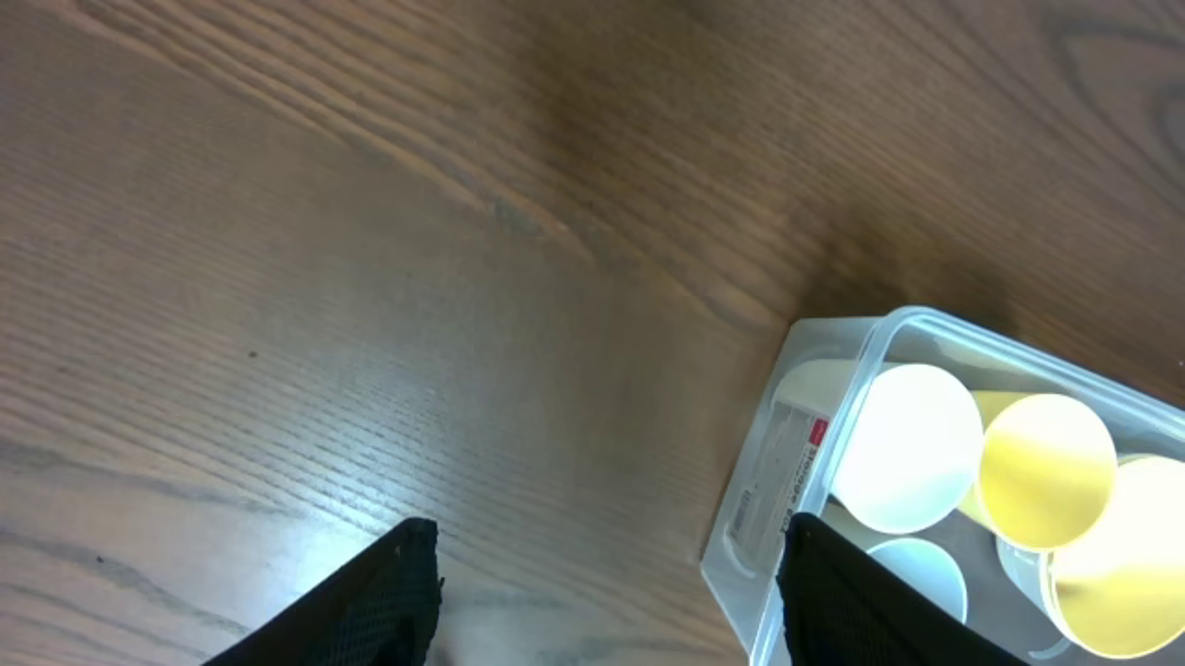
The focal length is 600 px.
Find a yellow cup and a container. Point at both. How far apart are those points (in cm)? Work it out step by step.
Yellow cup: at (1039, 496), depth ≈ 29.6 cm
Container: at (791, 454), depth ≈ 28.6 cm
Gap in the image plane ≈ 13.0 cm
Depth gap = 29.6 - 28.6 = 1.0 cm
Distance = √(gap in the image plane² + depth gap²) = √(13.0² + 1.0²) = 13.0 cm
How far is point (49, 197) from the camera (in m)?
0.27
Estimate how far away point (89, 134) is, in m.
0.27
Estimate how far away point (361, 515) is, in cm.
31.2
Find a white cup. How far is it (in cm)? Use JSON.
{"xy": [908, 472], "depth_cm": 27.3}
